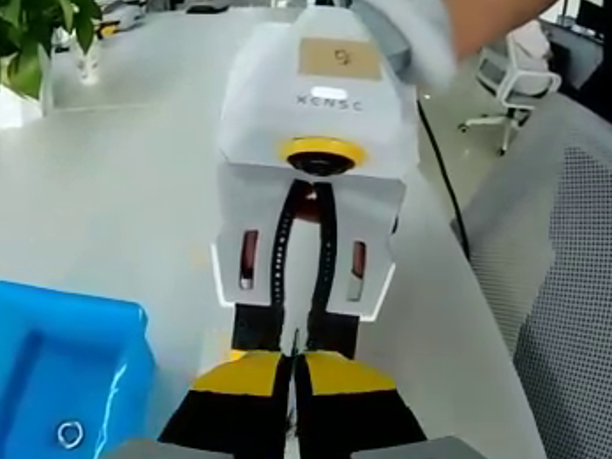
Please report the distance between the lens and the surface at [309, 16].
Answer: 4.2 in
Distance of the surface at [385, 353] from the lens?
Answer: 9.4 in
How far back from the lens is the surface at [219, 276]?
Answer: 6.5 in
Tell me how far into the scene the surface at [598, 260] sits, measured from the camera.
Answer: 8.2 in
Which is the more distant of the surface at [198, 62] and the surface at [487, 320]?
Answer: the surface at [198, 62]
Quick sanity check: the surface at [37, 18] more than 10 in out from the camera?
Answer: yep
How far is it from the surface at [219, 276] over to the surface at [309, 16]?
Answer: 4.5 in
